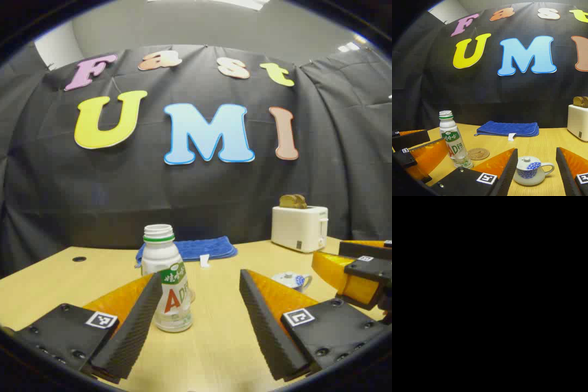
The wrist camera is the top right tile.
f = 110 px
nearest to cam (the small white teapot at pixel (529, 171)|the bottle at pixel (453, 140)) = small white teapot
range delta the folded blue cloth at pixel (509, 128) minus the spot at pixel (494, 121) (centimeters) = -14.2
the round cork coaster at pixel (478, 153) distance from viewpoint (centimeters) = 32.8
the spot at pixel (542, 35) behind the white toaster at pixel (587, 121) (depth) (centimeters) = 30.9
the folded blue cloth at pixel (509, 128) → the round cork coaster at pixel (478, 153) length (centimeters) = 26.0
